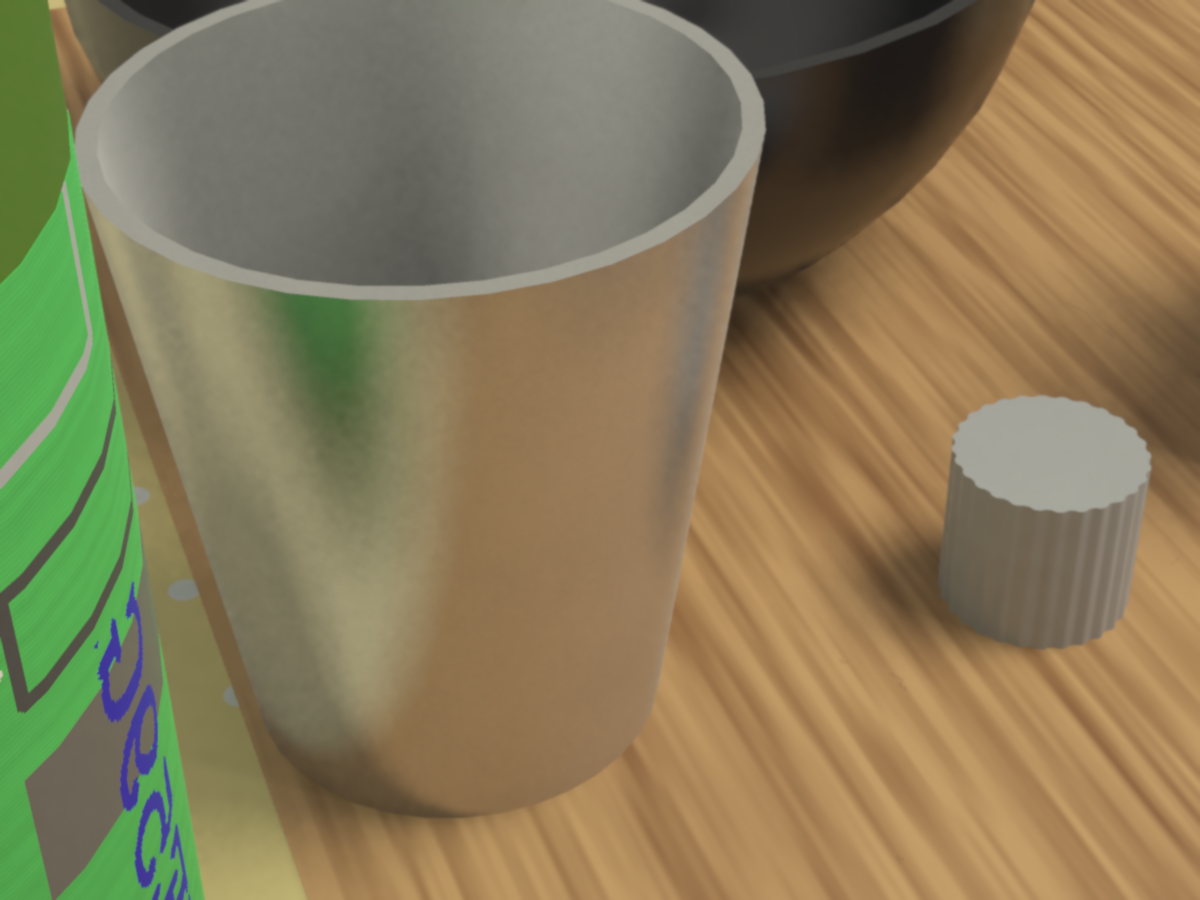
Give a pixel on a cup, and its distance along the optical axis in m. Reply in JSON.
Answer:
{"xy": [440, 431], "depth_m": 0.271}

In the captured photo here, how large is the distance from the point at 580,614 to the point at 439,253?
0.239ft

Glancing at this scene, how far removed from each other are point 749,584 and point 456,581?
0.090m

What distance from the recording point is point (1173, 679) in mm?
348

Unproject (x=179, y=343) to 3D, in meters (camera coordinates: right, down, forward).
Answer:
(-0.052, -0.013, 0.275)

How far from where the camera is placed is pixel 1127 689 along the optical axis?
1.136 feet

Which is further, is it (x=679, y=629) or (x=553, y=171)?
(x=679, y=629)

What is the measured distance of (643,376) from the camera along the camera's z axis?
0.279 m

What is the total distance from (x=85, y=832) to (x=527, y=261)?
17.7cm

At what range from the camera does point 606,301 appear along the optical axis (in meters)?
0.265

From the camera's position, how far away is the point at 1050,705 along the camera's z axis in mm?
344

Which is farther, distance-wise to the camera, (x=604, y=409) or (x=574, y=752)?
(x=574, y=752)

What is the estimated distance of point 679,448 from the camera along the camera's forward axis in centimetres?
29.9

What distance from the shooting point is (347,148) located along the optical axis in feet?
1.101

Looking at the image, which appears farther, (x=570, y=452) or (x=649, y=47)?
(x=649, y=47)

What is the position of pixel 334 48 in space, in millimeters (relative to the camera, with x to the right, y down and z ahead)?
(-39, -60, 328)

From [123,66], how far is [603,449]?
87 mm

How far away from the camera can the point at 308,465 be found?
0.911ft
